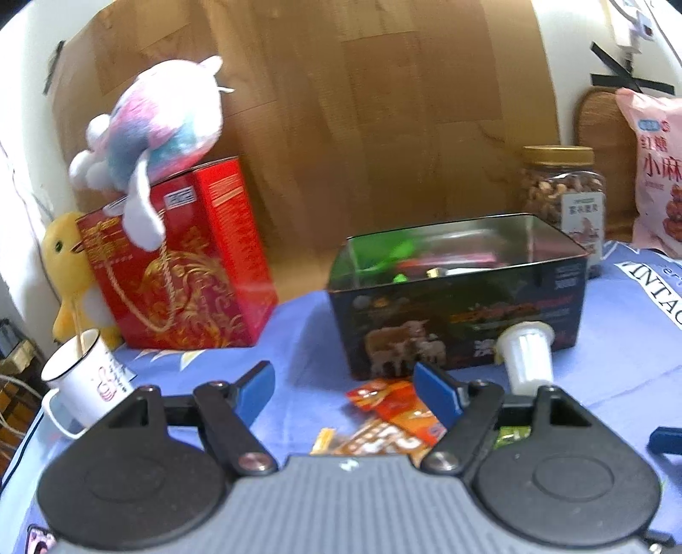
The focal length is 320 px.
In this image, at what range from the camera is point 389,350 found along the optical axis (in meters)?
0.227

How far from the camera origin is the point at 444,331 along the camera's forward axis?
21.5 centimetres

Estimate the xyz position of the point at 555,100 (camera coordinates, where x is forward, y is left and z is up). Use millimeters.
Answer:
(285, -261, 242)

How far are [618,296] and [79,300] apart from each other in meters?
0.651

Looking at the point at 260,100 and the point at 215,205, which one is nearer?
the point at 215,205

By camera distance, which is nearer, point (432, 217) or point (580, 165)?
point (580, 165)

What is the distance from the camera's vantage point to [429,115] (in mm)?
321

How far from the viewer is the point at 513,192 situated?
0.355 meters

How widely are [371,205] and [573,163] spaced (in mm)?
245

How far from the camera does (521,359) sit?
18.9cm

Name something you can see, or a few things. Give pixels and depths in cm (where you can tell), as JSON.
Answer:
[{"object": "plush toy", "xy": [162, 128], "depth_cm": 21.6}, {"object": "white mug", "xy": [85, 379], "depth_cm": 21.0}, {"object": "red gift box", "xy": [183, 256], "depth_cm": 28.1}, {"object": "white jelly cup", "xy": [529, 354], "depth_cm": 18.7}, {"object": "dark open tin", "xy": [460, 320], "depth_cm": 20.9}, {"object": "yellow toy duck", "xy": [68, 273]}]

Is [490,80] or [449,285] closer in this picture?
[449,285]

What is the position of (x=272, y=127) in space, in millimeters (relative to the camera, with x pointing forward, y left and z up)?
(344, 95, 201)

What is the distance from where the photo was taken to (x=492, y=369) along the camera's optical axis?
220 millimetres

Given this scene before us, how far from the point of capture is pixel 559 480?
4.5 centimetres

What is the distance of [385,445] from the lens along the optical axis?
16.1 cm

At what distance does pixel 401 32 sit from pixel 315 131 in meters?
0.165

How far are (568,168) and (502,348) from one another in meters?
0.213
